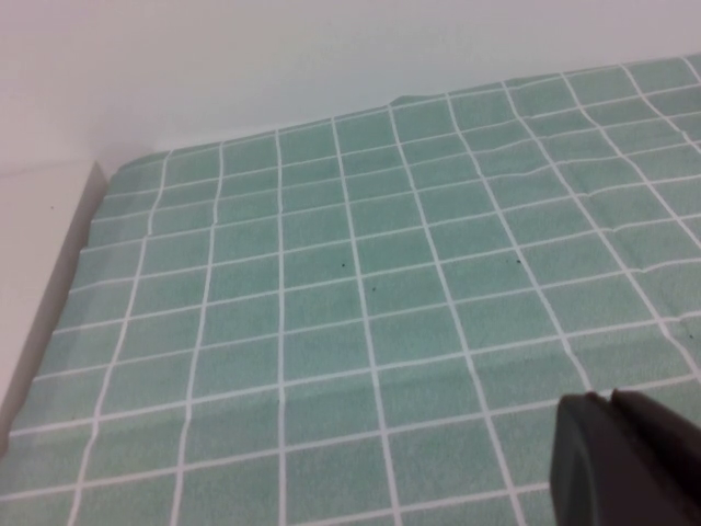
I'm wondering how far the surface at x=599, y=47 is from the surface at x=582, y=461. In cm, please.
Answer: 56.0 cm
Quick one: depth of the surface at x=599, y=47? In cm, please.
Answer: 57.9 cm
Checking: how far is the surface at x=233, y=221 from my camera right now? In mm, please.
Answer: 496 mm
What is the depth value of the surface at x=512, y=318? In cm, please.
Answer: 36.1 cm
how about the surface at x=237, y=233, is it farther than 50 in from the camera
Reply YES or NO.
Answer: NO
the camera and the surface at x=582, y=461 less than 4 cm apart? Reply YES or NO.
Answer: NO
